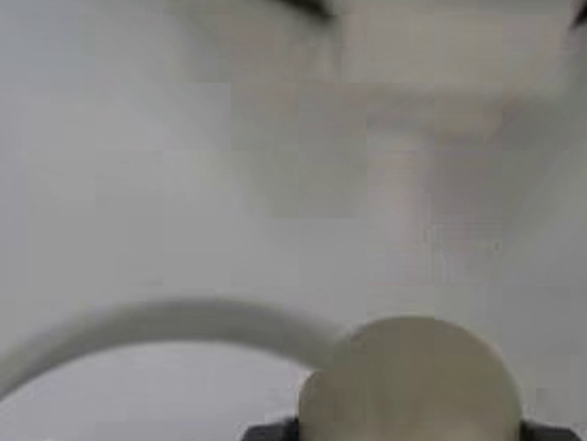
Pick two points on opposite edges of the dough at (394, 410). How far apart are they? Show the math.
True span ≈ 7.2 cm
Edge pixels: (299, 410), (520, 410)
Apparent span = 520 - 299 = 221 px
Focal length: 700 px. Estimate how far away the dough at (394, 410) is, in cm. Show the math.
Distance = focal length · true span / apparent span = 700 · 7.2 / 221 = 22.8 cm
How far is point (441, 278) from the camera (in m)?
0.422
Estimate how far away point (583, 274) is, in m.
0.433
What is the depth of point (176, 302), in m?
0.401
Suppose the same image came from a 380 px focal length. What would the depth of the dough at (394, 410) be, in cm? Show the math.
Distance = focal length · true span / apparent span = 380 · 7.2 / 221 = 12.4 cm
